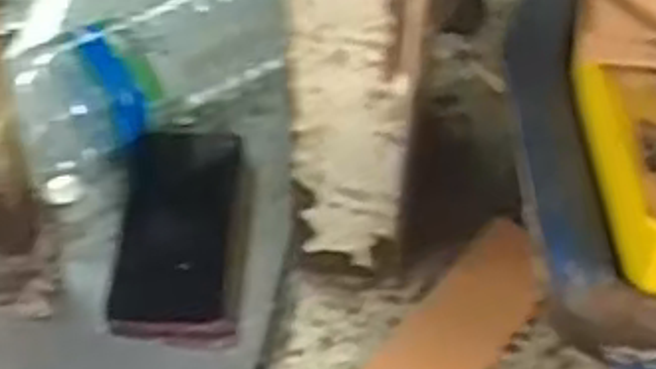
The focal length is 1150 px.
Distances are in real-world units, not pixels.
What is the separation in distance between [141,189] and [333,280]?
0.146 meters

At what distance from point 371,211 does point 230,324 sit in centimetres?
11.7

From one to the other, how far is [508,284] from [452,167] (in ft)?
0.396

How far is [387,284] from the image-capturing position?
0.711 m

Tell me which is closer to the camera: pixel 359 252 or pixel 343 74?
pixel 343 74

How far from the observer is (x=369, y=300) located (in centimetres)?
70.1

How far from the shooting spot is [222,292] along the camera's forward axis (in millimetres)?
711

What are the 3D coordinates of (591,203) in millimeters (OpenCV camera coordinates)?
(130, 9, 564)

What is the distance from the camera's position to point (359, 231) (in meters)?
0.677

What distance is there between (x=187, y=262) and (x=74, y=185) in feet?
0.390

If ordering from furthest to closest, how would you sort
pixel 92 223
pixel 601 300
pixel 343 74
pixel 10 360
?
pixel 92 223 > pixel 10 360 > pixel 343 74 > pixel 601 300

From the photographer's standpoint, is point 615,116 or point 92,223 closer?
point 615,116

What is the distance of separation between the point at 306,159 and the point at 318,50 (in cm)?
8.0

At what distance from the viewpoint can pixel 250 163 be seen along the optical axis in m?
0.785

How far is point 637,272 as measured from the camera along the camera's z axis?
52.6cm

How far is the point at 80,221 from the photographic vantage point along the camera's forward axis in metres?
0.781

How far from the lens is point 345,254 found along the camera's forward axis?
700mm

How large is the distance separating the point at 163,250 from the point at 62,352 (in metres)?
0.091

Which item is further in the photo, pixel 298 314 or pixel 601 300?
pixel 298 314

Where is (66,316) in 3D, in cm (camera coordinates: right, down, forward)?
(-16.0, 8.1, 70.4)

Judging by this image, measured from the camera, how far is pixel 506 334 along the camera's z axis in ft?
2.239

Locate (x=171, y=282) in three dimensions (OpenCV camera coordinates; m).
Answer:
(-0.098, 0.061, 0.717)

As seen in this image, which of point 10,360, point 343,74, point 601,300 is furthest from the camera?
point 10,360
